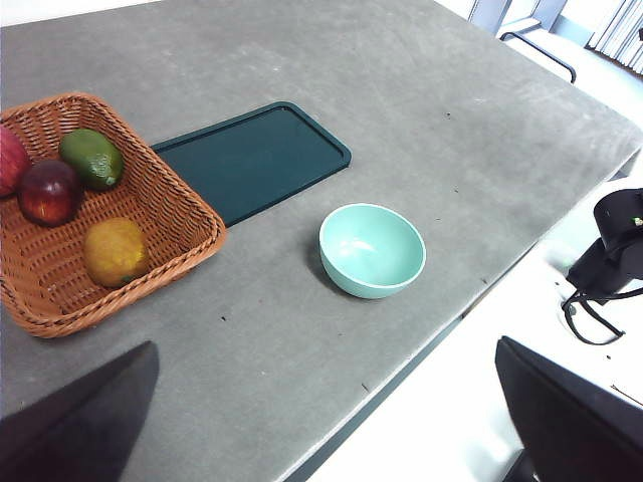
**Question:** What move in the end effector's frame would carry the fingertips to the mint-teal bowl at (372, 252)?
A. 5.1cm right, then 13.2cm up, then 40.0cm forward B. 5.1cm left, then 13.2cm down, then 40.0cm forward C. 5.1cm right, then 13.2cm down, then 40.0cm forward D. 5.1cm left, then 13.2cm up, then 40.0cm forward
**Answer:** C.

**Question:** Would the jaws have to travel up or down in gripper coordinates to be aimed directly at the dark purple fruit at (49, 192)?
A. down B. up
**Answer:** A.

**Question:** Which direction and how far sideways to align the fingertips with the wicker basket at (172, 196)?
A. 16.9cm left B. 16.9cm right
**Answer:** A.

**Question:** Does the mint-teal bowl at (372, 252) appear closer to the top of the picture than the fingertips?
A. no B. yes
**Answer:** B.

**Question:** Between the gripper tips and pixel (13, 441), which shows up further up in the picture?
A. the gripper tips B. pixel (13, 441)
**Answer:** A.

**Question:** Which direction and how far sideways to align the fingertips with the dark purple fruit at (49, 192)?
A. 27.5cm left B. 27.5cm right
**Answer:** A.

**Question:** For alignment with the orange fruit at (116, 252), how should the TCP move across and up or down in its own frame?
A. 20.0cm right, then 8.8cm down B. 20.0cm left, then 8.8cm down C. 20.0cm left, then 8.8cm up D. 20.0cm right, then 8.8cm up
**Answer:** B.

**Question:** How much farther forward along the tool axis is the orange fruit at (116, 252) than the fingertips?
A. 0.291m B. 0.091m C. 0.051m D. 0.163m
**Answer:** A.

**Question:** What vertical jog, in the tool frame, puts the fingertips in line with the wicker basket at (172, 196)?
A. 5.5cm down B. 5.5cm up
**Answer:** A.

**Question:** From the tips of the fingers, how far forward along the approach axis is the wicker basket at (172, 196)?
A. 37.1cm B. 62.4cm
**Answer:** A.

